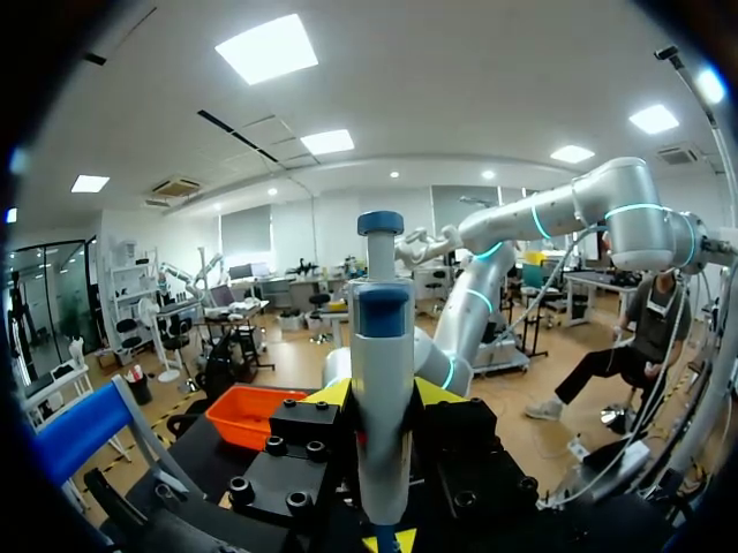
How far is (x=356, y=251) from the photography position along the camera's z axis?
5.088m

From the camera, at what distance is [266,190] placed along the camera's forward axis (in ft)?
12.941

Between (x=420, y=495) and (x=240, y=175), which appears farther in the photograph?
(x=240, y=175)

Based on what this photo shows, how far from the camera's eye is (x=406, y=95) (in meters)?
1.764

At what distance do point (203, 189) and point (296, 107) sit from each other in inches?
109.13

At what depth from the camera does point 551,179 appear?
148.26 inches

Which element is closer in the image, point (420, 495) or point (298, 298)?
point (420, 495)

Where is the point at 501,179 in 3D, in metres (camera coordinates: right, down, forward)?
(2.470, -2.252, 4.241)

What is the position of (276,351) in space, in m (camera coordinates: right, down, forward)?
(-1.327, 0.806, 2.843)

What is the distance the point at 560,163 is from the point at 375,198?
12.606ft

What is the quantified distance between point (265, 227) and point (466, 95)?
15.550 ft

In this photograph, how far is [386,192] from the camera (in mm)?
4921

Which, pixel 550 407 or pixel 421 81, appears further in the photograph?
pixel 421 81

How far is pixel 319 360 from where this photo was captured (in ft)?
8.508

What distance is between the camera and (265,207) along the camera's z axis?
16.049 feet

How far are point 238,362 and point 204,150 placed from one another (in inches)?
101.07

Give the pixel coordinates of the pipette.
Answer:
(383,334)

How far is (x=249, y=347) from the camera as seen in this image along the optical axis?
8.497 feet
